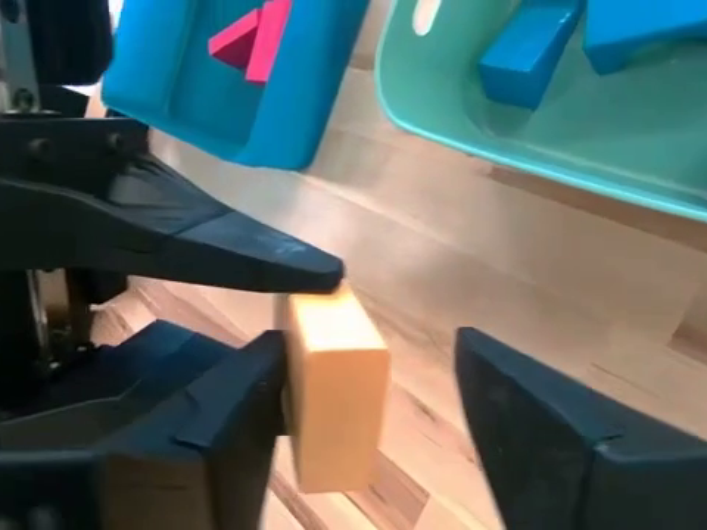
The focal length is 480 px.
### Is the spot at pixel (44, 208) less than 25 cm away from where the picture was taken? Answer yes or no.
yes

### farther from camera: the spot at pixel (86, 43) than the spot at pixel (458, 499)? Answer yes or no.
no

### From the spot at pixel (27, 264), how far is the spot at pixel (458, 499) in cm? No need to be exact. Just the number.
25

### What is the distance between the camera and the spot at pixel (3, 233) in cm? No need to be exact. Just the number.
12

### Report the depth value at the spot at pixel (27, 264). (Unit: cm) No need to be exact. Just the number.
12

